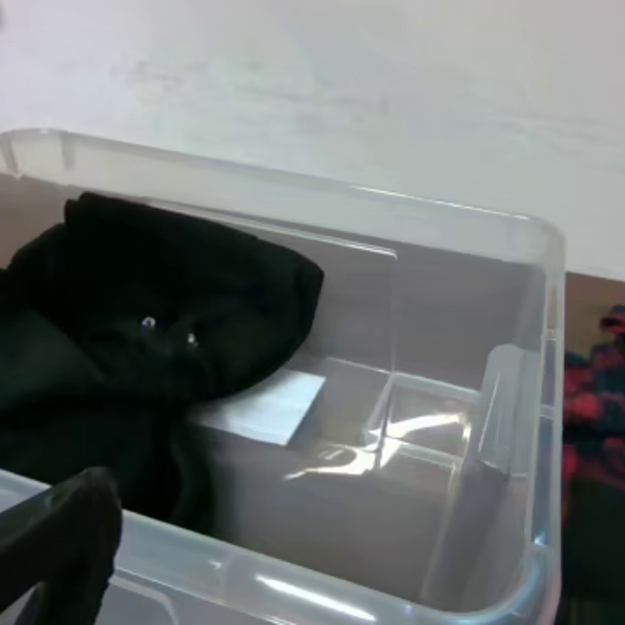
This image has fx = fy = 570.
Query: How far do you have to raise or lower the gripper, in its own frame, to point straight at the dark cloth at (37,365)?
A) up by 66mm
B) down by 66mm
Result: B)
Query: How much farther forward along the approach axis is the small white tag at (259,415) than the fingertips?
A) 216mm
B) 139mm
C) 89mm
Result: A)
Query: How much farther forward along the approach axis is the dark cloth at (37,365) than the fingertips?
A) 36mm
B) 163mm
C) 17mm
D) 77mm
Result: B)
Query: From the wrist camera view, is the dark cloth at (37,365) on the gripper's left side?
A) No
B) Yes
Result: B)
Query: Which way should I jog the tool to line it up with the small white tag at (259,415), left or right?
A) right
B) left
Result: B)
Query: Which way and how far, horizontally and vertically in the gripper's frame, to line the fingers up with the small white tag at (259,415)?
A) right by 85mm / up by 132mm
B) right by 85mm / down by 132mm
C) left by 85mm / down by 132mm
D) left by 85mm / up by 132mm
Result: C)
